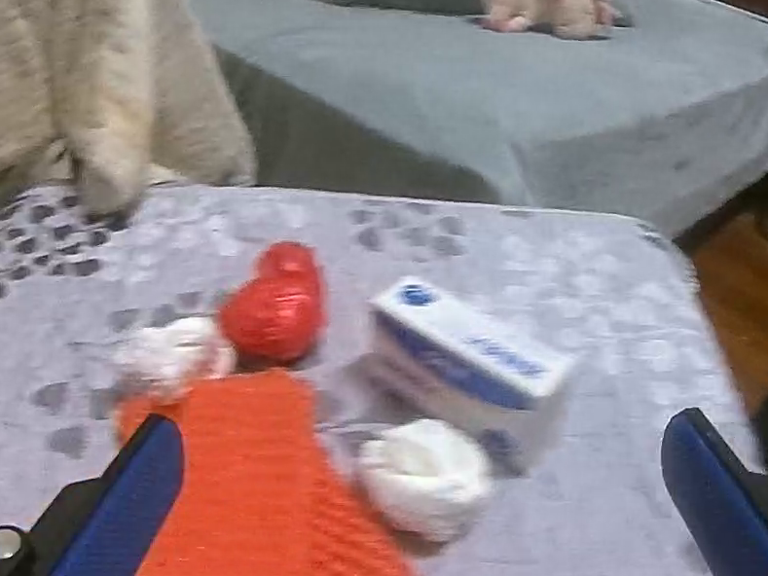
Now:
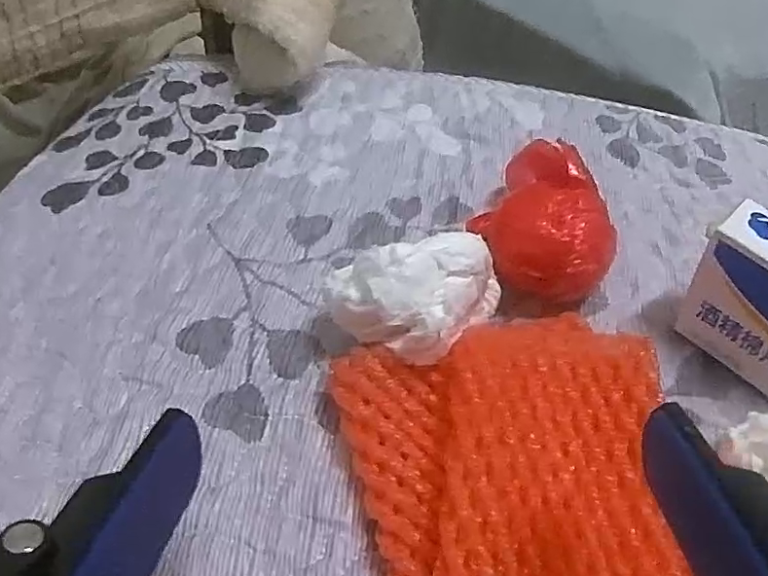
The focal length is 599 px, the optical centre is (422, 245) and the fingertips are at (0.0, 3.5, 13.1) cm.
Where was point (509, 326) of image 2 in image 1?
[226, 379]
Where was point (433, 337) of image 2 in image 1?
[170, 387]
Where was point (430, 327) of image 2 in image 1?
[167, 380]
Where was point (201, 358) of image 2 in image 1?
[49, 409]
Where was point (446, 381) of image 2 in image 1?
[179, 416]
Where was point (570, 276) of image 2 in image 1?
[274, 342]
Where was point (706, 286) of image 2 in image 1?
[380, 342]
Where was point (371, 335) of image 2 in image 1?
[137, 387]
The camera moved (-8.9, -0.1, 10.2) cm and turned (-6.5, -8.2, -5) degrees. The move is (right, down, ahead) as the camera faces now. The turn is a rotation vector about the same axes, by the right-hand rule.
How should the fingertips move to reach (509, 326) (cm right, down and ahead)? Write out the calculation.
In image 1: (226, 379)
Lens distortion: too large to triangulate
Depth by eye ≈ 20.0 cm
Right of the camera = (x - centre x) * depth / focal length = (509 - 422) * 20.0 / 599 = 2.9 cm
Down from the camera = (y - centre y) * depth / focal length = (326 - 245) * 20.0 / 599 = 2.7 cm
From the fingertips = (right, down, depth) - fingertips = (2.9, 2.7, 20.0) - (0.0, 3.5, 13.1) = (2.9, -0.8, 6.9) cm
If I closed now, would that point be between the fingertips? no
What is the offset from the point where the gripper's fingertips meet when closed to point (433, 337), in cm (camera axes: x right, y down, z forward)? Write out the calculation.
In image 1: (170, 387)
Lens distortion: too large to triangulate
Depth by eye ≈ 18.1 cm
Right of the camera = (x - centre x) * depth / focal length = (433 - 422) * 18.1 / 599 = 0.3 cm
Down from the camera = (y - centre y) * depth / focal length = (337 - 245) * 18.1 / 599 = 2.8 cm
From the fingertips = (right, down, depth) - fingertips = (0.3, 2.8, 18.1) - (0.0, 3.5, 13.1) = (0.3, -0.7, 5.0) cm
If I closed now, would that point be between the fingertips? no
